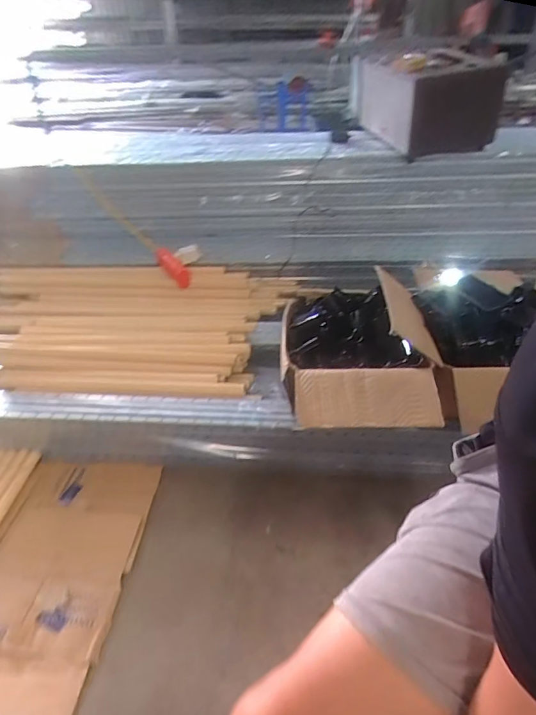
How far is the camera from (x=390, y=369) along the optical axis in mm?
894

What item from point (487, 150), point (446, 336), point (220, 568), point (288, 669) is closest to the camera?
point (288, 669)

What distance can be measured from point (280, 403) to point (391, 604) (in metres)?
0.640

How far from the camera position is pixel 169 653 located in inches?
30.18

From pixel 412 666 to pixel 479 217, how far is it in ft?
4.520

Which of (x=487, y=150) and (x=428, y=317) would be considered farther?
(x=487, y=150)

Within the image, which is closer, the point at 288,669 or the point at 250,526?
the point at 288,669

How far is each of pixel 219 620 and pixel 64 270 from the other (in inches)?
41.95

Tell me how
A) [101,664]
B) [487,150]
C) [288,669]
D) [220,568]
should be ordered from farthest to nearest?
[487,150] → [220,568] → [101,664] → [288,669]

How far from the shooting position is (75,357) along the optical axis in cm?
110.7

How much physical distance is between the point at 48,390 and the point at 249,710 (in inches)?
34.84

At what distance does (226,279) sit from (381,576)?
1087 millimetres

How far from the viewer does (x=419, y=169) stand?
1398 mm

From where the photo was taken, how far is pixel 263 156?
1.407m

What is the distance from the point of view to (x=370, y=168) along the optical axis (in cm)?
140.8

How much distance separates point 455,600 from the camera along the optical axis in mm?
374

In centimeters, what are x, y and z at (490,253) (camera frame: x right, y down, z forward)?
(67.6, -31.6, 139.5)

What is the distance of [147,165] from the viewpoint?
1379 mm

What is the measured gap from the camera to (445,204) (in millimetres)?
1438

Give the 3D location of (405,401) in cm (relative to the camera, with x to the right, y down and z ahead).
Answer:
(25.3, 8.2, 84.2)

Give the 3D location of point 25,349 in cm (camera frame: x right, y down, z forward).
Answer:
(-58.7, -1.9, 111.2)

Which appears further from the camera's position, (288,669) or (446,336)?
(446,336)

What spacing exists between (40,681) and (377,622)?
2.154 ft
